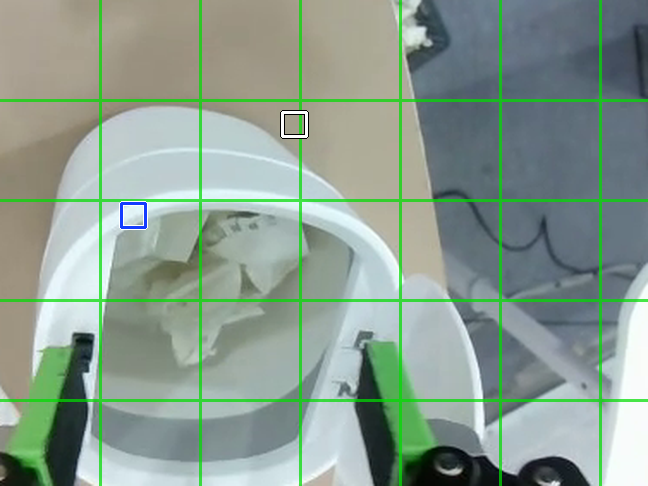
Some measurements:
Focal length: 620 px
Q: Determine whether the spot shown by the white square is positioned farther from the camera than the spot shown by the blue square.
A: Yes
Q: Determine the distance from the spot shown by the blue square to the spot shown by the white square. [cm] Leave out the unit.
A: 16.3
